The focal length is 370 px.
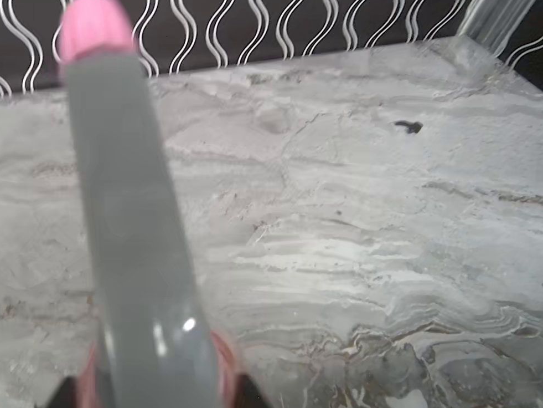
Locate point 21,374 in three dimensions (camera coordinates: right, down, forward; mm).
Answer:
(-140, 91, 183)

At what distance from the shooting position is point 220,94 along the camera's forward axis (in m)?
0.372

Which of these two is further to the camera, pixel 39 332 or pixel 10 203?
pixel 10 203

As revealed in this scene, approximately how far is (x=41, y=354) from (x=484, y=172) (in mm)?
364

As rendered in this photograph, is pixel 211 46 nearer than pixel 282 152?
No

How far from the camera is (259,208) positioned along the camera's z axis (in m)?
0.295

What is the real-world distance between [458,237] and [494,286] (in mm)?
37

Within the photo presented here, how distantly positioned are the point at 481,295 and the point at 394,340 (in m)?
0.072

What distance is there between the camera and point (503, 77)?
47.0cm

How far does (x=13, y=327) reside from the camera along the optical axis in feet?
0.637

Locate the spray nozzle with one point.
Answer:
(125,207)

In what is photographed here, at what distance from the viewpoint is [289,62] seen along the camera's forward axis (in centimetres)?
42.3

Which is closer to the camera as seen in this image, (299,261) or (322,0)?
(299,261)

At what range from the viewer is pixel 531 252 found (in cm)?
32.7

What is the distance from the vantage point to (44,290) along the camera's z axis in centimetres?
21.3

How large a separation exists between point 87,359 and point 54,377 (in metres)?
0.020

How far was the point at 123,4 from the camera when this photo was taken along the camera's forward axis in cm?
33.6

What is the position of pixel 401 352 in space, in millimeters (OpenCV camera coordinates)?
(69, 80, 255)
